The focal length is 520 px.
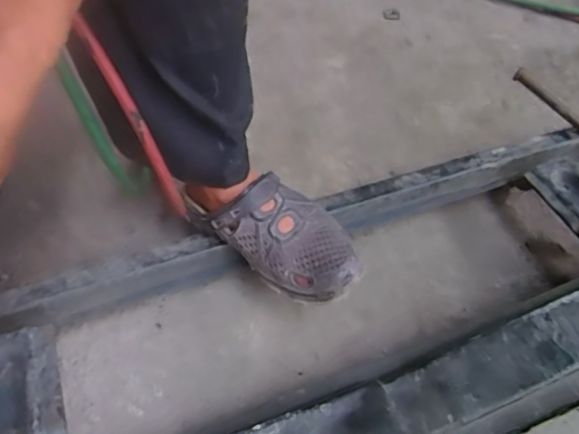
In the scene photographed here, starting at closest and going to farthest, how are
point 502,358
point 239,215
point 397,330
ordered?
point 502,358, point 239,215, point 397,330

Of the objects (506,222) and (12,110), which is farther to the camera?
(506,222)

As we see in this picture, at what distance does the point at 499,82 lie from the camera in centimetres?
95.4

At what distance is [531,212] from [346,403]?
469 millimetres

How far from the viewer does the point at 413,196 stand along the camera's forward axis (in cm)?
69.5

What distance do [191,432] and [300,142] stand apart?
0.462m

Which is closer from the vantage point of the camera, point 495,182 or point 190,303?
point 190,303

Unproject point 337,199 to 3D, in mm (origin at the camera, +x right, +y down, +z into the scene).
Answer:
(62, -21, 667)

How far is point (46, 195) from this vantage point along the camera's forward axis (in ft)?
2.472

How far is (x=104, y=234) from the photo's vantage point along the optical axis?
716 mm

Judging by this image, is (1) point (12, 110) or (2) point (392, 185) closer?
(1) point (12, 110)

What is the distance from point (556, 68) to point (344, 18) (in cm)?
41.8

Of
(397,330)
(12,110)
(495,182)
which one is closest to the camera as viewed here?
(12,110)

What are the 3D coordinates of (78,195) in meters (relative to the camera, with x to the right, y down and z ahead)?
(-0.293, -0.029, 0.753)

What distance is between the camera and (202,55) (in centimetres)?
47.5

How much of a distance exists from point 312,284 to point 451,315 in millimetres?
213

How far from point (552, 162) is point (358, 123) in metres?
0.320

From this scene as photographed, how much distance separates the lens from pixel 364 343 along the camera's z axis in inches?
24.80

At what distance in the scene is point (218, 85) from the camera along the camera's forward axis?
1.695 feet

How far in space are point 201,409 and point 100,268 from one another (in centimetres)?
19.2

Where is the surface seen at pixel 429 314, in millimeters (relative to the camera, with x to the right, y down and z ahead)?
(180, 125, 656)

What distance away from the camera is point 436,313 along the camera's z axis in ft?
2.157

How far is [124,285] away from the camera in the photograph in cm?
61.6
